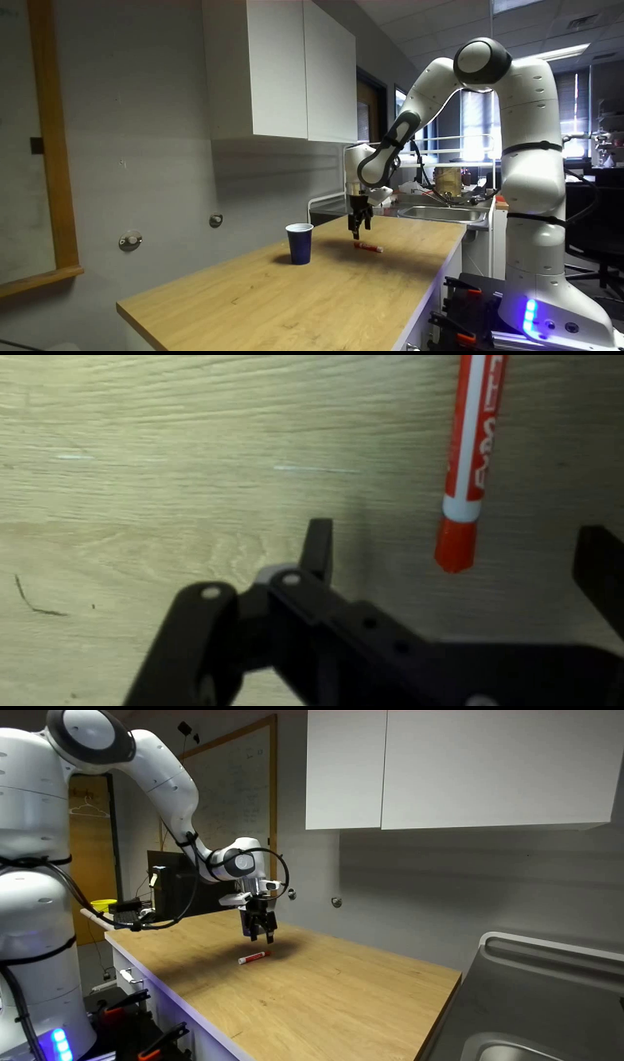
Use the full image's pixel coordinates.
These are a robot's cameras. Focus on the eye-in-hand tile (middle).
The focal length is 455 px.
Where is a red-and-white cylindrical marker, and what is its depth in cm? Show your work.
Position in the image: (472, 432)
Endpoints: (452, 430), (494, 436)
Span in the image = sqrt((494 - 452)^2 + (436 - 430)^2) = 42 px
True span ≈ 1.7 cm
Distance = focal length * true span / span in the image = 455 * 1.7 / 42 = 18.4 cm
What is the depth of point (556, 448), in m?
0.197
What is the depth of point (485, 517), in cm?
21.4
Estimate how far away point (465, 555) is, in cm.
21.6
